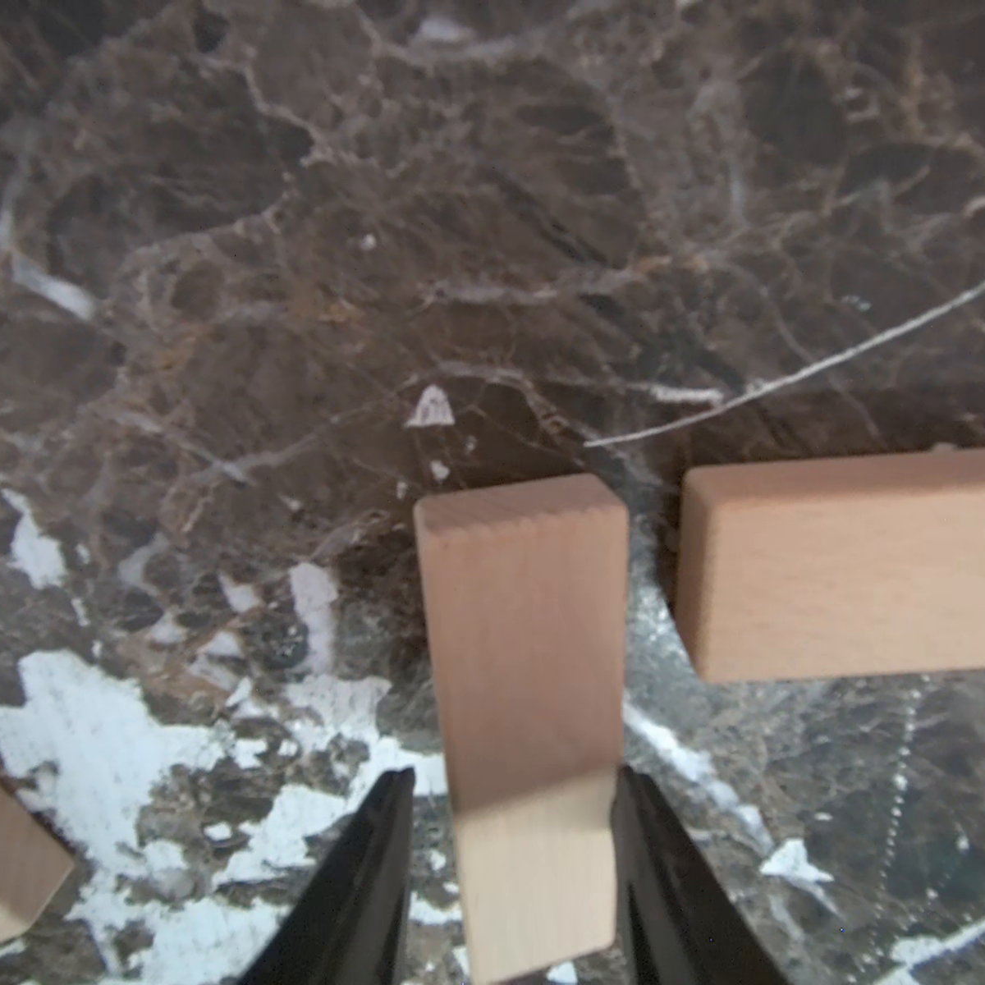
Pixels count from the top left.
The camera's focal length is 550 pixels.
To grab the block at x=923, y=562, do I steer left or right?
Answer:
Right.
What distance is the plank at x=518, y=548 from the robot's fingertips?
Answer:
4.7 cm.
